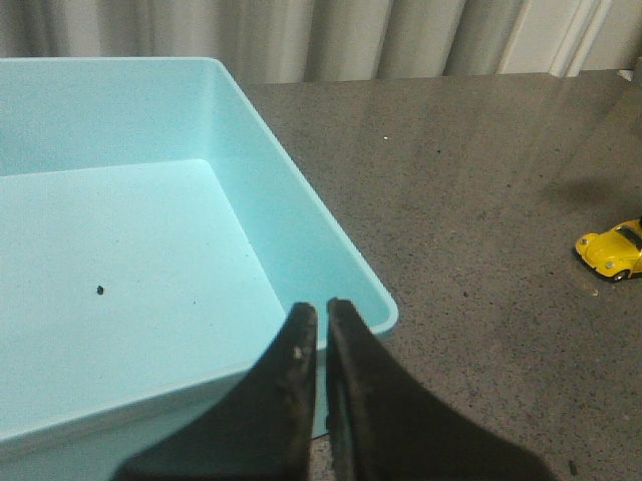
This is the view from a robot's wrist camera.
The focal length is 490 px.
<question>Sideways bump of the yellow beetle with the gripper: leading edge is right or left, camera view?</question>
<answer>Right.</answer>
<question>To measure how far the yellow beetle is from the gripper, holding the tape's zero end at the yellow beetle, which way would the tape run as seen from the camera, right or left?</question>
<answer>Left.</answer>
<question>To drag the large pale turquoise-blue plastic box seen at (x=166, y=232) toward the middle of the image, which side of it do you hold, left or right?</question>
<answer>Right.</answer>
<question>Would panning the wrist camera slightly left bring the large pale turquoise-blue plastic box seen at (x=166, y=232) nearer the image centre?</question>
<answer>Yes.</answer>
